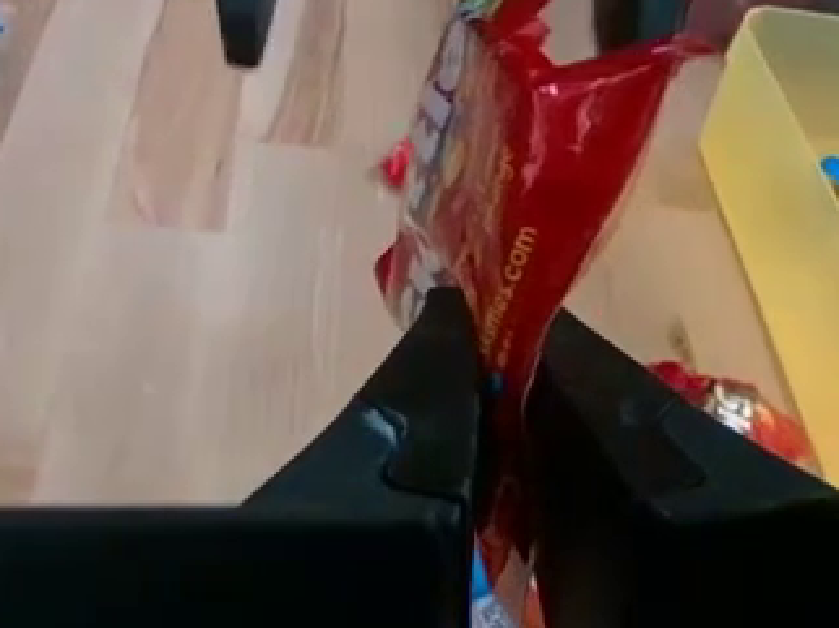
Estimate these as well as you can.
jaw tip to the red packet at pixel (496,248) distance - 29 mm.
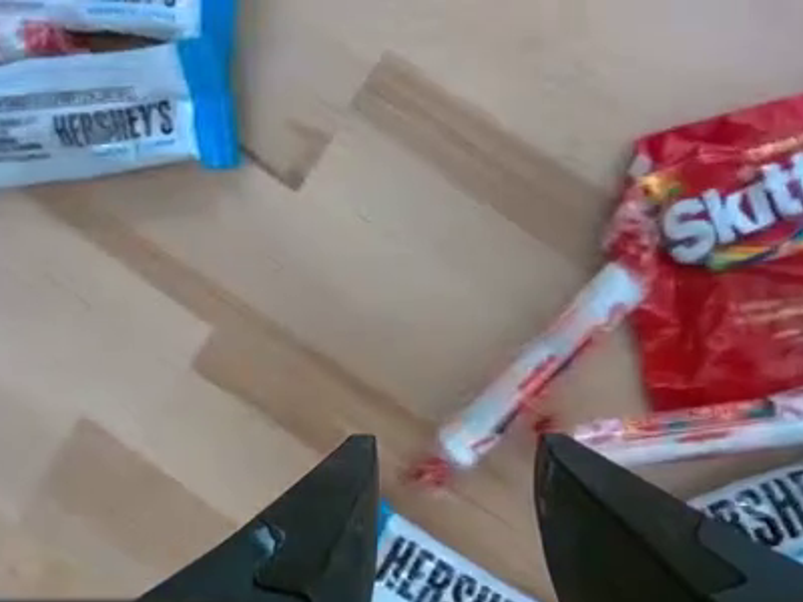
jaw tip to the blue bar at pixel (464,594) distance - 75 mm.
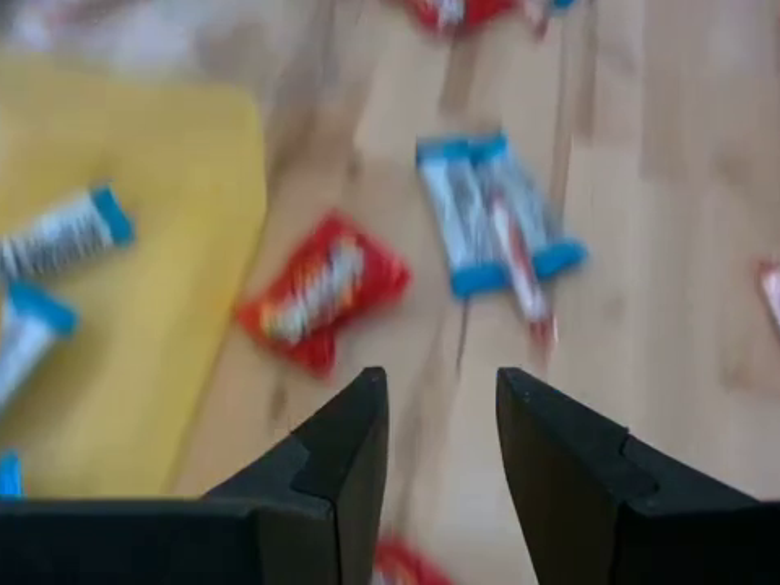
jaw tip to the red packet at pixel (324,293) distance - 162 mm.
